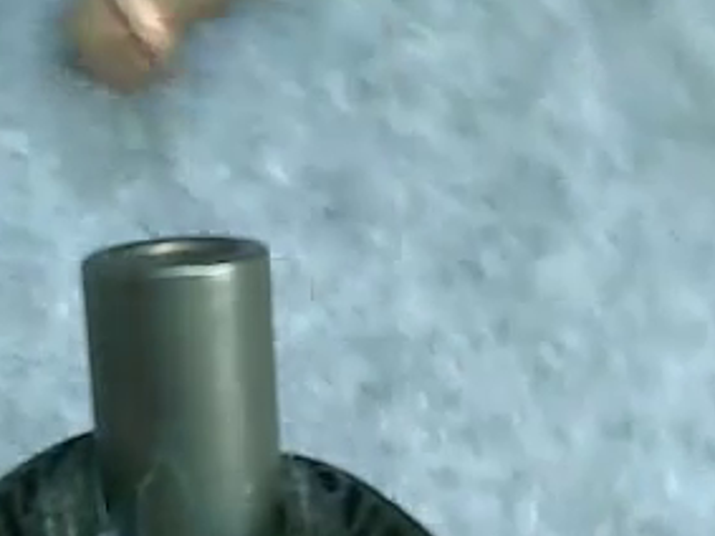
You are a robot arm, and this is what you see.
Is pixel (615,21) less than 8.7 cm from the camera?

No.

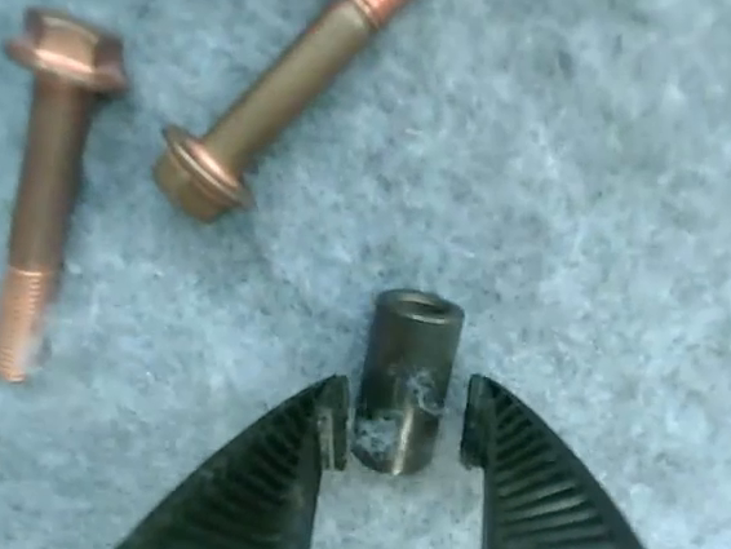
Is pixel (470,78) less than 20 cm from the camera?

Yes.

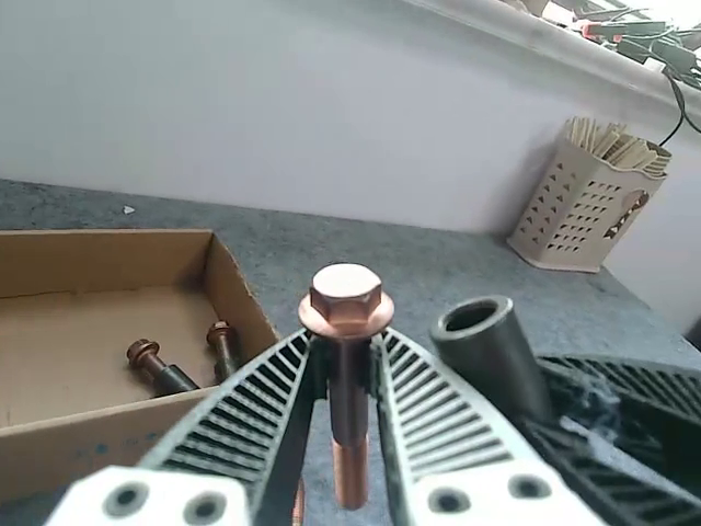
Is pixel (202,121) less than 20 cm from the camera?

No.

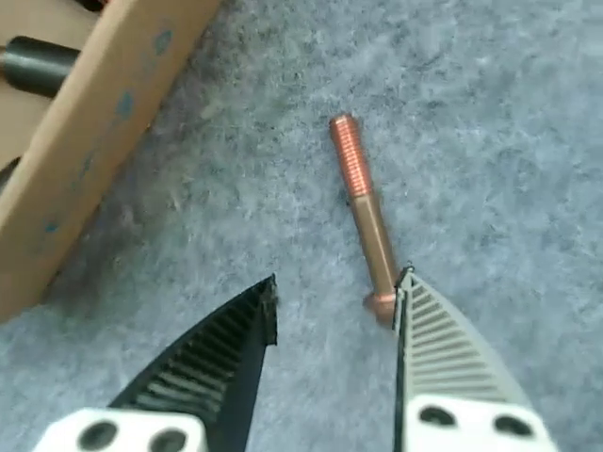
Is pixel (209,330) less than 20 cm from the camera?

Yes.

